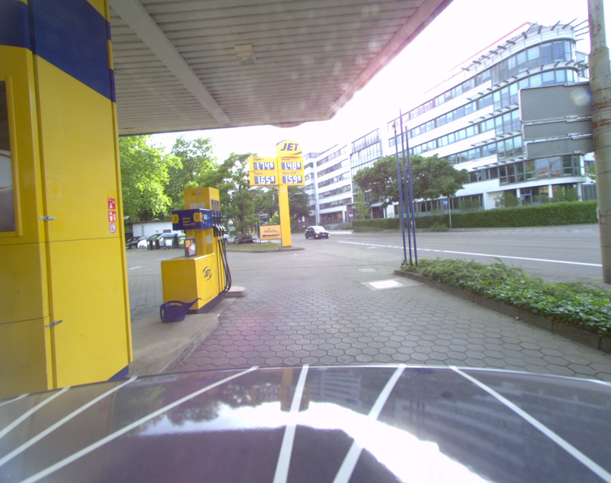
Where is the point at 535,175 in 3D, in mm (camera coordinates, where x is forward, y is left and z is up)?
(33148, -27141, 7834)

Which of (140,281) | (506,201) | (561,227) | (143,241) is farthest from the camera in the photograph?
(506,201)

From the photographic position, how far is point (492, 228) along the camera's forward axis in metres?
27.8

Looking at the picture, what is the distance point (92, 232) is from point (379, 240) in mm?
23621

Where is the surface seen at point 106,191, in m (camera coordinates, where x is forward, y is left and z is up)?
(2.57, 1.79, 0.45)

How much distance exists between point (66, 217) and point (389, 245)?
19.3 m

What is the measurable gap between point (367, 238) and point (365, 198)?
114 ft

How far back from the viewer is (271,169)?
20.3 m

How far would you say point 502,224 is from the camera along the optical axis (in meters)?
27.3

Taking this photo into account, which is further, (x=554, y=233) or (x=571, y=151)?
(x=554, y=233)

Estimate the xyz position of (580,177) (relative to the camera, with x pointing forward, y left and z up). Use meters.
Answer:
(29.96, -29.30, 6.84)

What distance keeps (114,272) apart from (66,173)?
962 millimetres

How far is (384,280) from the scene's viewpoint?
8438mm

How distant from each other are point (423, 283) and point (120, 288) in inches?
247

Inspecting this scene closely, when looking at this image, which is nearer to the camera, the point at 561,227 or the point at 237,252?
the point at 237,252

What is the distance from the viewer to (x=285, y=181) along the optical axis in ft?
67.9

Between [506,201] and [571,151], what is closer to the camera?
[571,151]

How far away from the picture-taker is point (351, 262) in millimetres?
13098

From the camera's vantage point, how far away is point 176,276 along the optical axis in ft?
15.3

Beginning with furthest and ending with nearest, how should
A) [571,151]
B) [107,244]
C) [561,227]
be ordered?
[561,227]
[571,151]
[107,244]

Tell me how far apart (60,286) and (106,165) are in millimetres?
1161

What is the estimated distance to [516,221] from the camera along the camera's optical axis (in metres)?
26.0

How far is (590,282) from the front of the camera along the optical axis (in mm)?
7084
